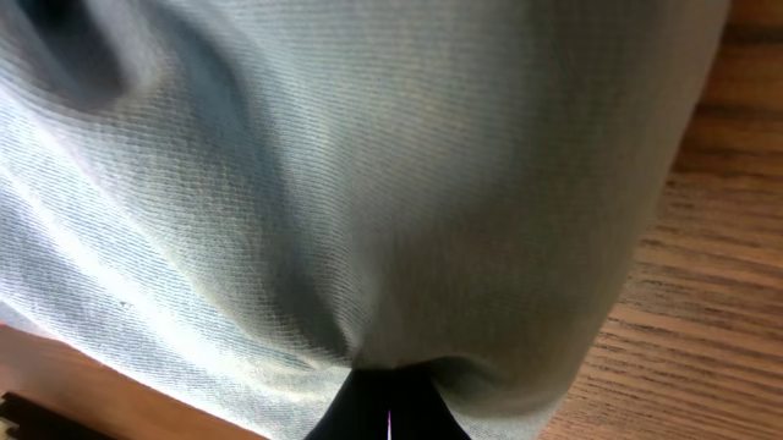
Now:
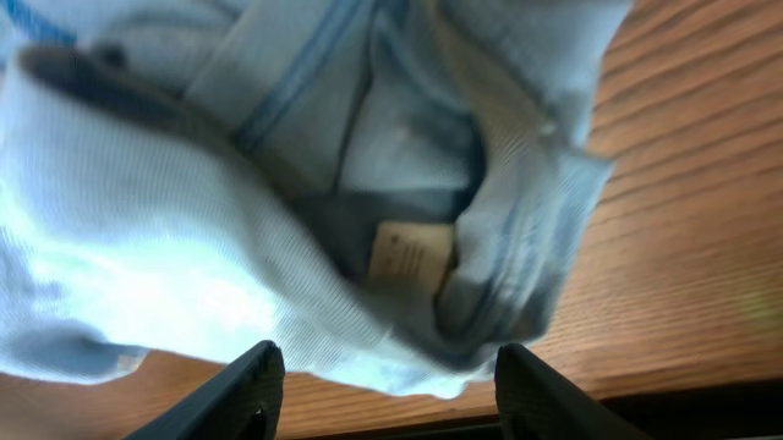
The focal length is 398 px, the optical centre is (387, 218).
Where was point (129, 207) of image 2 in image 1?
out of view
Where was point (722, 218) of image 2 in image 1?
out of view
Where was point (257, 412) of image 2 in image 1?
on the gripper
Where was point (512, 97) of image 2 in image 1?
out of view
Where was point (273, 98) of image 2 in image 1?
out of view
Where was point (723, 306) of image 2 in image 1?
out of view
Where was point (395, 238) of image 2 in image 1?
out of view
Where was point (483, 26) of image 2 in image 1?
out of view
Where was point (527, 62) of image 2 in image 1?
out of view
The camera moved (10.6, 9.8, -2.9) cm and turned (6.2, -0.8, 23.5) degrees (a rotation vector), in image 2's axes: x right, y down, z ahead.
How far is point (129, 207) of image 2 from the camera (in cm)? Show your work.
Match in image 1: out of view, so can't triangulate
Depth ≈ 12.6 cm
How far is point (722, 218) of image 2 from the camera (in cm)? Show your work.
Match in image 1: out of view, so can't triangulate
Depth ≈ 14.8 cm
